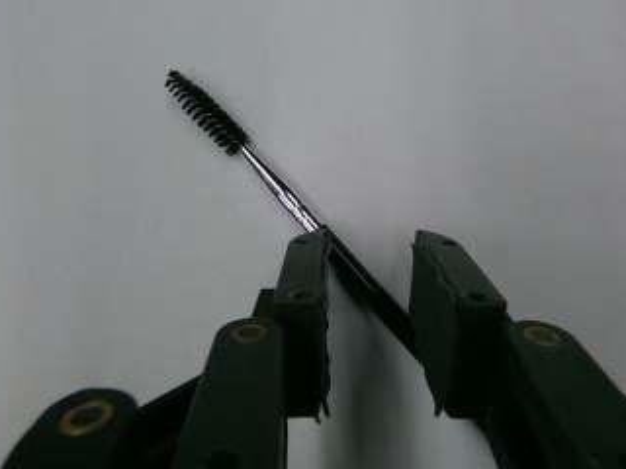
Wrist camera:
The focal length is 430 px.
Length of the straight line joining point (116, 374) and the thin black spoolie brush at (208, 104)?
7.4 centimeters
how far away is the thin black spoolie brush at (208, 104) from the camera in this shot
11.4 centimeters
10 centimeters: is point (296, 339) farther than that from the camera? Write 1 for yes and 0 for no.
0
